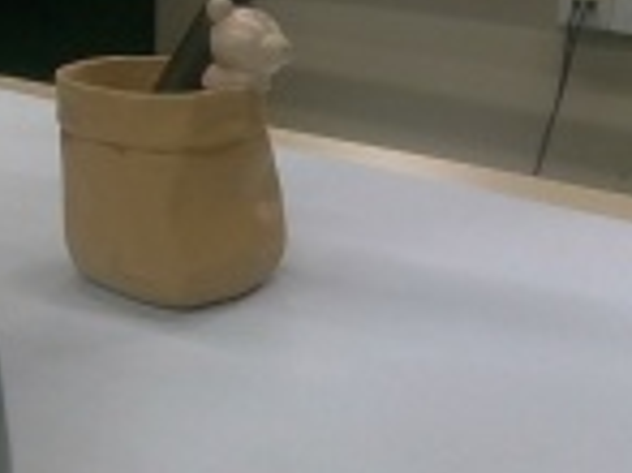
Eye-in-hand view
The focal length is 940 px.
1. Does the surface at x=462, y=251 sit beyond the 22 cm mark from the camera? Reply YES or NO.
YES
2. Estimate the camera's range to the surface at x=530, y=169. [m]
1.587 m
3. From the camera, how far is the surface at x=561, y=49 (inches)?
58.9 in
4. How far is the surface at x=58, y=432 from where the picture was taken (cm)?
27.0 cm
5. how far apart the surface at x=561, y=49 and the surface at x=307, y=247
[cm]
120.5 cm
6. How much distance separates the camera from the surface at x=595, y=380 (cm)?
29.7 cm
